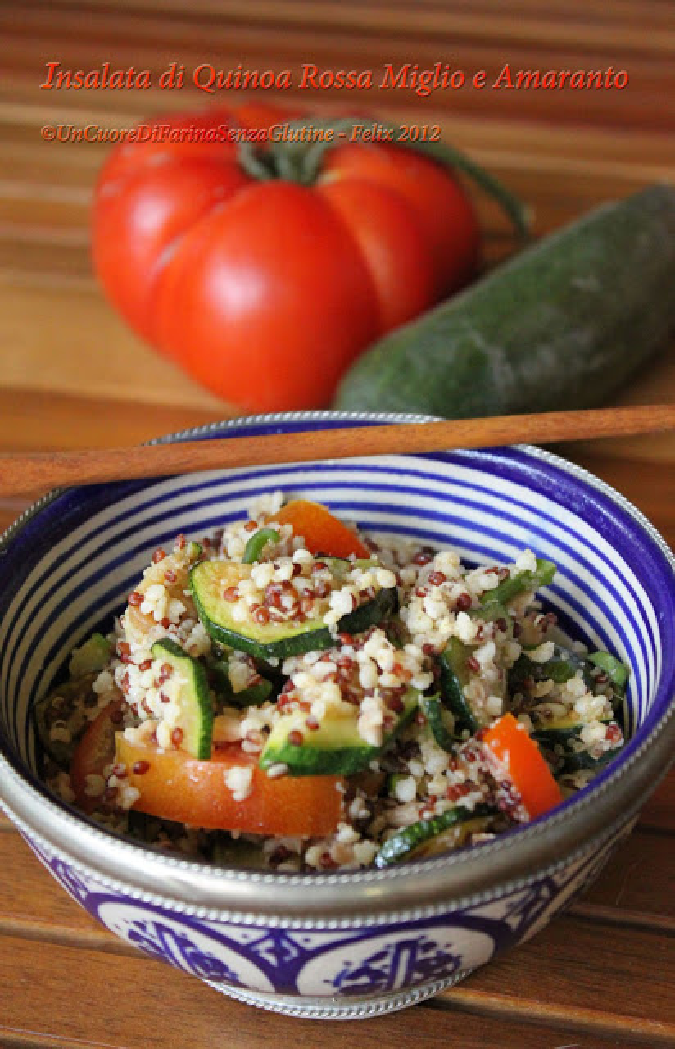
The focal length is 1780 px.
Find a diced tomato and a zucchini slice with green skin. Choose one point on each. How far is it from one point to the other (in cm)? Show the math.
Diced tomato: at (217, 799), depth ≈ 30.8 cm
Zucchini slice with green skin: at (276, 631), depth ≈ 32.0 cm
Gap across the image ≈ 3.0 cm
Depth gap = 32.0 - 30.8 = 1.2 cm
Distance = √(gap across the image² + depth gap²) = √(3.0² + 1.2²) = 3.2 cm
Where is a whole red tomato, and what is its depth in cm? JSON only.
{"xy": [274, 256], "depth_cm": 48.5}
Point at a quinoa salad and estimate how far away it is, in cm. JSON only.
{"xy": [325, 700], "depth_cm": 30.6}
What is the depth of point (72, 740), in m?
0.338
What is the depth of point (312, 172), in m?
0.515
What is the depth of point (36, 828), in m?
0.290
